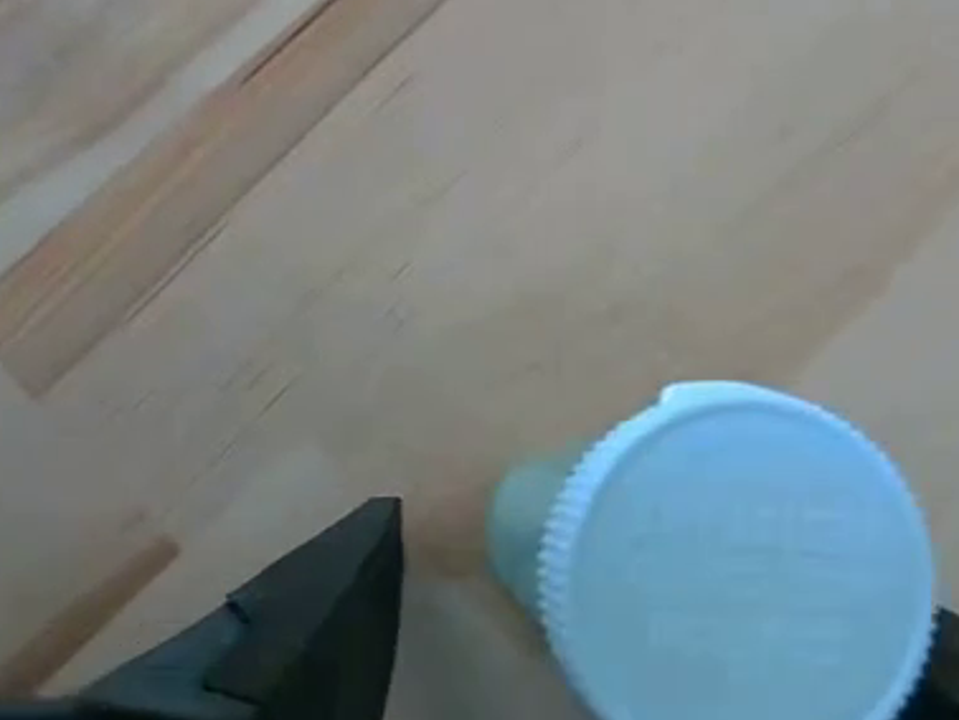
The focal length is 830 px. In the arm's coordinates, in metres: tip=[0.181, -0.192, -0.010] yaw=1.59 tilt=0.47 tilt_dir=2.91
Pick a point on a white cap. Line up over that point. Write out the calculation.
White cap: at (734, 584)
Where the gripper would land: (541, 533)
Offset right in the image ~ 0.002 m
Offset up in the image ~ -0.001 m
Image right, in the arm's axes = (cos(yaw), sin(yaw)) = (cos(1.59), sin(1.59)) = (-0.019, 1.000)
Image up, in the arm's axes = (-sin(yaw), cos(yaw)) = (-1.000, -0.019)
Move = offset right * image right + offset up * image up = 0.002 * (-0.019, 1.000) + (-0.001) * (-1.000, -0.019) = (0.001, 0.002) m
Goal = tip + move = (0.181, -0.192) + (0.001, 0.002) = (0.182, -0.190) m
Distance to move = sqrt(0.001**2 + 0.002**2) = 0.002 m
Lined up before moving (within 0.02 m)? 0.002 < 0.02, so yes
